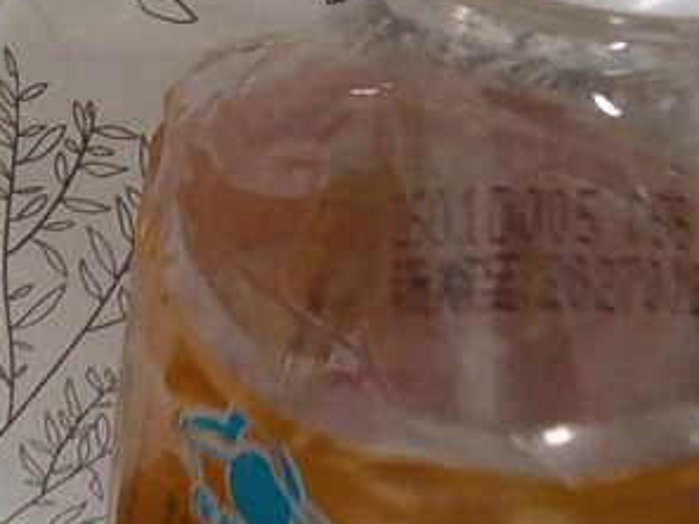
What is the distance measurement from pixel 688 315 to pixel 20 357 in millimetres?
85

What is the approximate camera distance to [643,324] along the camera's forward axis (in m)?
0.067

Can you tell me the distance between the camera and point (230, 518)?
0.068 meters

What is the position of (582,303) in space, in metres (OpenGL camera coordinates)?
(0.017, -0.003, -0.067)

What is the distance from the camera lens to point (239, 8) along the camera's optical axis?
0.093 meters

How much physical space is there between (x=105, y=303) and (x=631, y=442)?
0.072 m

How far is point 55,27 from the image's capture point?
0.093m

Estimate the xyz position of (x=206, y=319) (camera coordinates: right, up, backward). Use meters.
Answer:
(-0.010, -0.004, -0.067)

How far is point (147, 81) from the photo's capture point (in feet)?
0.320

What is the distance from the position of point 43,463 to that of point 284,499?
0.259ft

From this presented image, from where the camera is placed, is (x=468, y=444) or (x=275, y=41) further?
(x=275, y=41)

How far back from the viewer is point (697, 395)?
0.067m

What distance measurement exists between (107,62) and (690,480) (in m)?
0.068

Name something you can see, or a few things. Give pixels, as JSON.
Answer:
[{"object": "clear bottle", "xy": [492, 355]}]

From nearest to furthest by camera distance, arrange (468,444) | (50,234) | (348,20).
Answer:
(468,444)
(348,20)
(50,234)

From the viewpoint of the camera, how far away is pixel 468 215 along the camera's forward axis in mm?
69

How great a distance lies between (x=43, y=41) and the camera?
94 millimetres

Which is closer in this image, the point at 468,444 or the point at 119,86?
the point at 468,444
